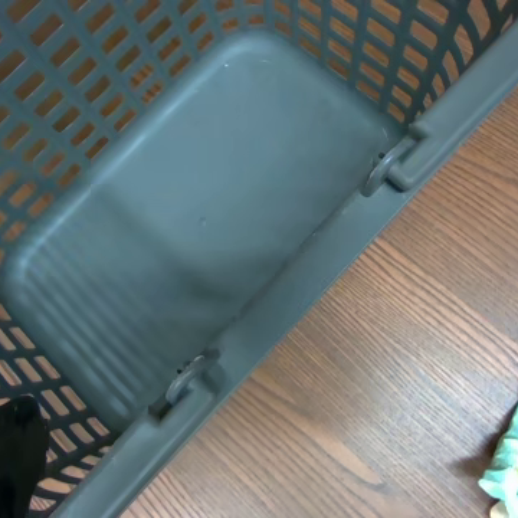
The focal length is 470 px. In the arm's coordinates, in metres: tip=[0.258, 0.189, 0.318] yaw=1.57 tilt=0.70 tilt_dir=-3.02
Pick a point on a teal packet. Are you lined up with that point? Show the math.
Teal packet: pixel (515, 481)
Going straight down, the gripper lands at: (313, 387)
Error right in the image ~ 0.150 m
Error up in the image ~ -0.066 m
Image right, in the arm's axes = (cos(yaw), sin(yaw)) = (cos(1.57), sin(1.57)) = (0.001, 1.000)
Image up, in the arm's axes = (-sin(yaw), cos(yaw)) = (-1.000, 0.001)
Move = error right * image right + error up * image up = 0.150 * (0.001, 1.000) + (-0.066) * (-1.000, 0.001) = (0.066, 0.150) m
Goal = tip + move = (0.258, 0.189) + (0.066, 0.150) = (0.324, 0.339) m
Length of the move = sqrt(0.066**2 + 0.150**2) = 0.164 m
Lined up (within 0.02 m)? 0.164 >= 0.02, so no
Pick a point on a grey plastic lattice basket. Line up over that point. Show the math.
Grey plastic lattice basket: pixel (117, 170)
Going straight down, the gripper lands at: (313, 387)
Error right in the image ~ -0.185 m
Error up in the image ~ 0.200 m
Image right, in the arm's axes = (cos(yaw), sin(yaw)) = (cos(1.57), sin(1.57)) = (0.001, 1.000)
Image up, in the arm's axes = (-sin(yaw), cos(yaw)) = (-1.000, 0.001)
Move = error right * image right + error up * image up = -0.185 * (0.001, 1.000) + 0.200 * (-1.000, 0.001) = (-0.200, -0.185) m
Goal = tip + move = (0.258, 0.189) + (-0.200, -0.185) = (0.058, 0.004) m
Length of the move = sqrt((-0.200)**2 + (-0.185)**2) = 0.272 m
Already lined up (within 0.02 m)? 0.272 >= 0.02, so no
